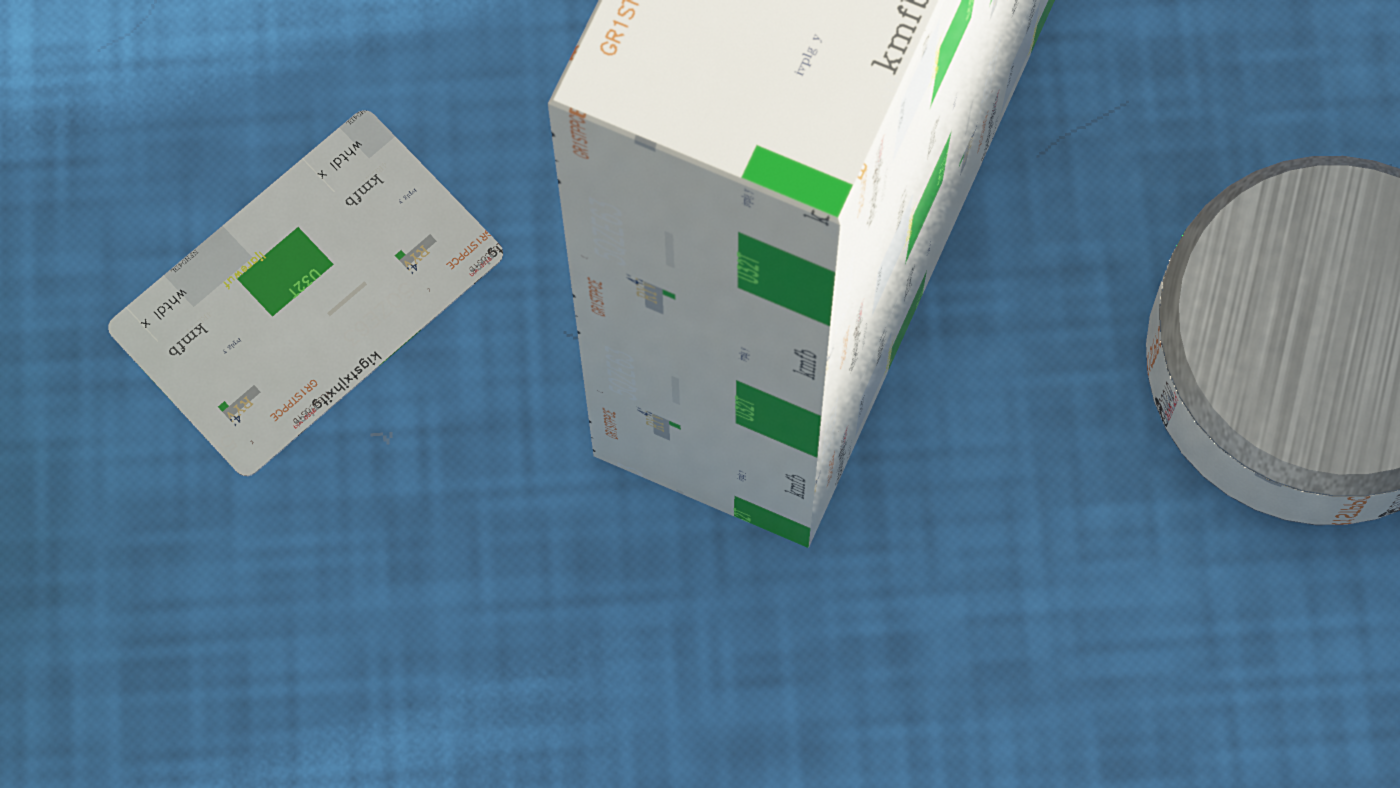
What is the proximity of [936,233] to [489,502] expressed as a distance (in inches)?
4.99

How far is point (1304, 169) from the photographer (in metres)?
0.805

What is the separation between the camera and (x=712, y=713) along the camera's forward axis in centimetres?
80.3

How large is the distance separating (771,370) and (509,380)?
0.148 m

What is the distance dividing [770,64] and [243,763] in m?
0.273

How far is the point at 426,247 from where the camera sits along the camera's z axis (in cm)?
83.7

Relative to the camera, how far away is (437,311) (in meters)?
0.832

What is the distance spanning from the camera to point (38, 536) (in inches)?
32.14

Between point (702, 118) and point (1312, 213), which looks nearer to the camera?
point (702, 118)

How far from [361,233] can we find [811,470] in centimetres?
15.2

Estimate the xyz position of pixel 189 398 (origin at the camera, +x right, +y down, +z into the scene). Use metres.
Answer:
(-0.125, 0.001, 0.826)

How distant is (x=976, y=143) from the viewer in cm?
80.3

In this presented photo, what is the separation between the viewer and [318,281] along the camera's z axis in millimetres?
834

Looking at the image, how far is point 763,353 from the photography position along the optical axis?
685mm

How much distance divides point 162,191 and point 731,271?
0.799ft

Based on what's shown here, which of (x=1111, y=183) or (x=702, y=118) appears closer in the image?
(x=702, y=118)

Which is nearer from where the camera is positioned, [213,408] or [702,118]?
[702,118]

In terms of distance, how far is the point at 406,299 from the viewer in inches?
32.79

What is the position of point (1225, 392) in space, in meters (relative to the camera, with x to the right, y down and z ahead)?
(0.123, 0.000, 0.789)

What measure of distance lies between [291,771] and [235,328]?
0.367ft

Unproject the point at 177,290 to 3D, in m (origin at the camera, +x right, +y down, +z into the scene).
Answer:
(-0.129, -0.026, 0.834)
